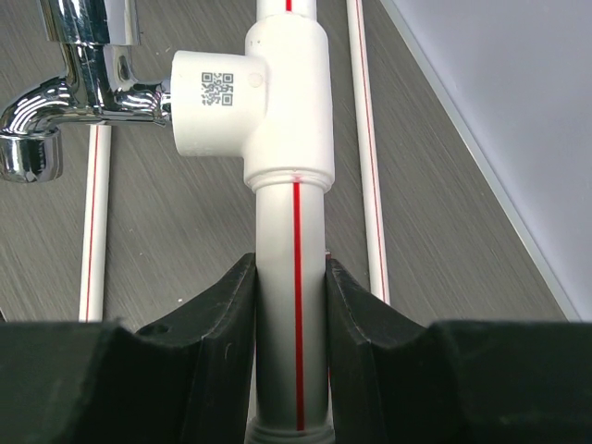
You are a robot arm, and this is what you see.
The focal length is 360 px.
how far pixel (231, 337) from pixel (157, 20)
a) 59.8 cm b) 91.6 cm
a
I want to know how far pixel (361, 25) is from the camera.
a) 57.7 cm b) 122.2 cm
a
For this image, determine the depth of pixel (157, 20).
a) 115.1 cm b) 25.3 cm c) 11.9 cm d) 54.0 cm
d
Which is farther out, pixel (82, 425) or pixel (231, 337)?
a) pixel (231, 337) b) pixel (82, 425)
a
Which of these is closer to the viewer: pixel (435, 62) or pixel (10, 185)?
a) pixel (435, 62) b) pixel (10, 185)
b
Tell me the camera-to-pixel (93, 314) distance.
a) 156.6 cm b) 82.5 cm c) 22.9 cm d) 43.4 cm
d
